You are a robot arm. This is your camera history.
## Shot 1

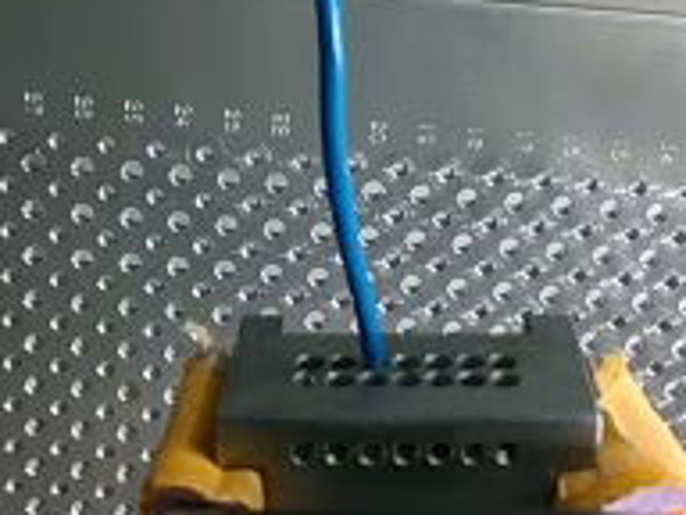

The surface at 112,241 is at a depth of 460 mm.
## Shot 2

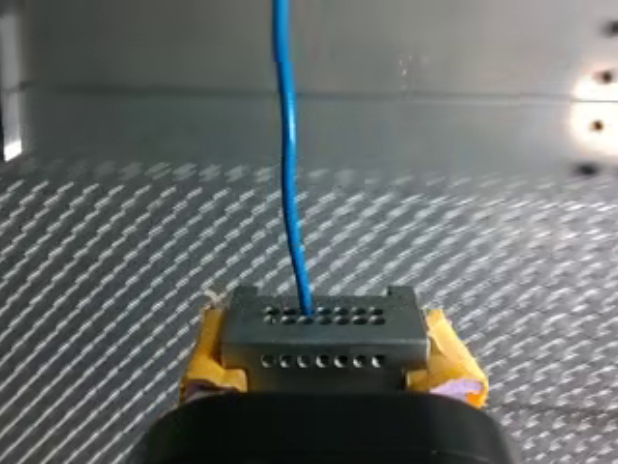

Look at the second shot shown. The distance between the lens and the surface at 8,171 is 446 mm.
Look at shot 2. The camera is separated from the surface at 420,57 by 394 mm.
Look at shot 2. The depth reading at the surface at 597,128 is 393 mm.
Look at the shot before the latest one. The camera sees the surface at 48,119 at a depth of 441 mm.
